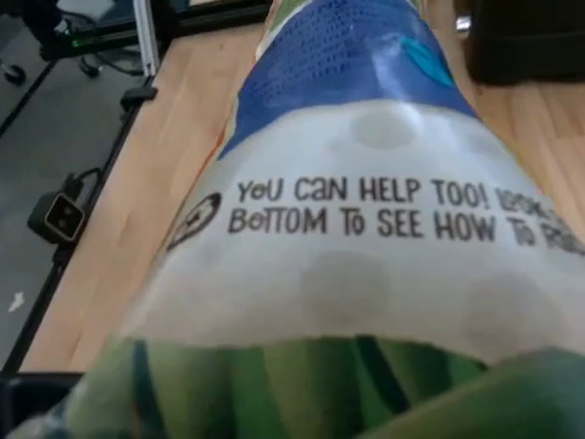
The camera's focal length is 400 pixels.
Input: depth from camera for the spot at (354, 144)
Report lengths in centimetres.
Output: I'd say 7.1 centimetres.
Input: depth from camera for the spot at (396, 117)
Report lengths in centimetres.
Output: I'd say 7.5 centimetres.
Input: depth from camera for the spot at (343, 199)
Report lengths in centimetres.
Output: I'd say 6.3 centimetres.
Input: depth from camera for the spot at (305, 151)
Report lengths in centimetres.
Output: I'd say 7.1 centimetres.
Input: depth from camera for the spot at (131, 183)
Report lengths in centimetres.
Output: I'd say 51.6 centimetres.
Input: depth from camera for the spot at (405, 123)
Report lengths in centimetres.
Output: I'd say 7.4 centimetres.
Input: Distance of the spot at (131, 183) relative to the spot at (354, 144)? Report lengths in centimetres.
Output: Approximately 49.7 centimetres.
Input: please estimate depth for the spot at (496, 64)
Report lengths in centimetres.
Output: Roughly 44.7 centimetres from the viewpoint.
